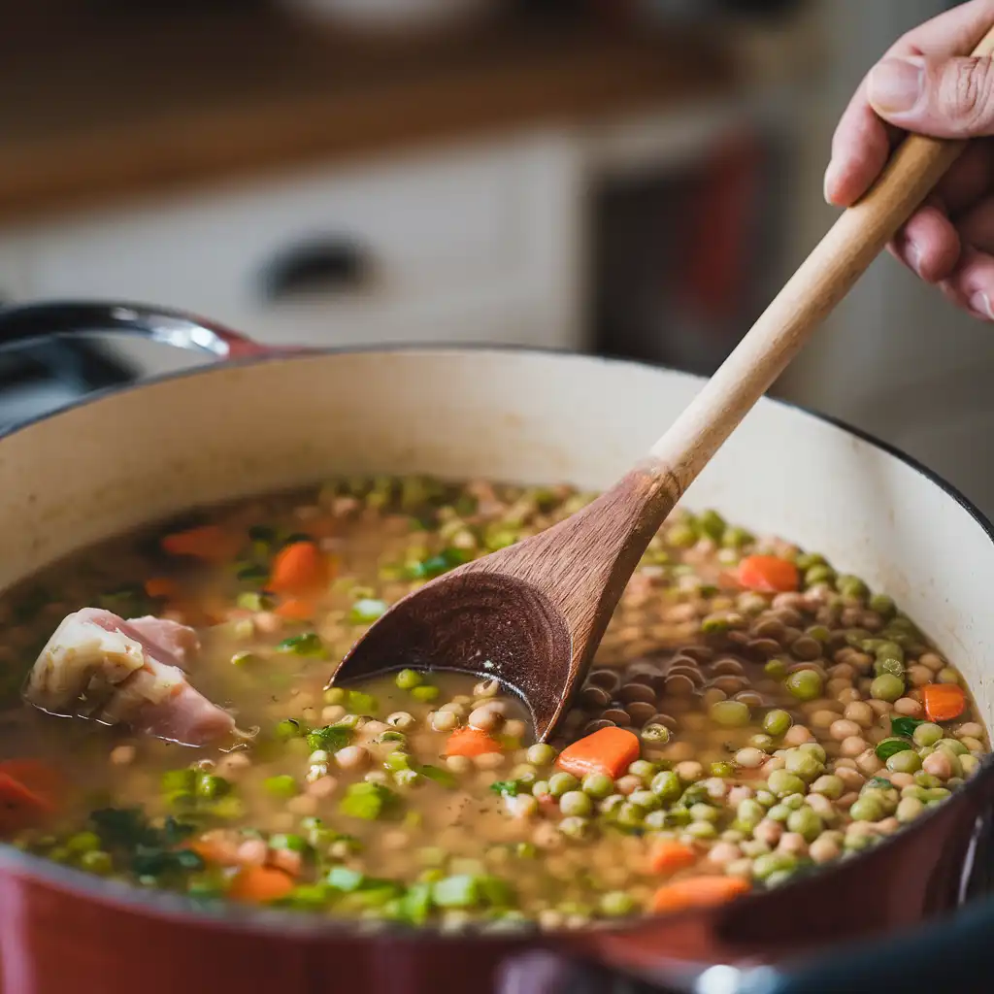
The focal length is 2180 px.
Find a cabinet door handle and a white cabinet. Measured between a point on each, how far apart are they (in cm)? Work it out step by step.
Cabinet door handle: pixel (315, 270), depth ≈ 174.5 cm
White cabinet: pixel (349, 251), depth ≈ 176.3 cm
Gap across the image ≈ 3.1 cm
Depth gap = 176.3 - 174.5 = 1.8 cm
Distance = √(gap across the image² + depth gap²) = √(3.1² + 1.8²) = 3.6 cm
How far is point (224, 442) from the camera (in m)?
1.11
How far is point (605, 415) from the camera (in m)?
1.10
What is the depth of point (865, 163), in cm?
96.9
